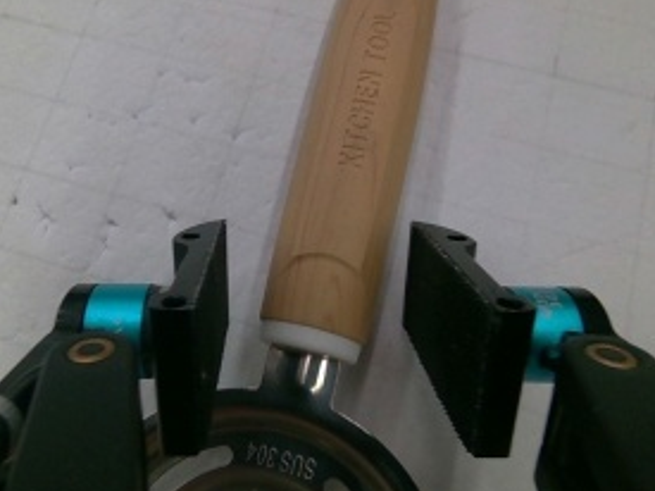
(1) What's the depth of the surface at (x=406, y=373) in this frame? (in centimetres) Roughly is fine. Just the number.
Solution: 11
(2) Can you estimate how far the surface at (x=156, y=182) is from the surface at (x=387, y=77)? (in centimetres) Roughly is fine. Just the number.
Solution: 6
(3) how far away is the surface at (x=156, y=182) from the camera in this shot
(in centimetres) Roughly is fine. Just the number.
Solution: 12
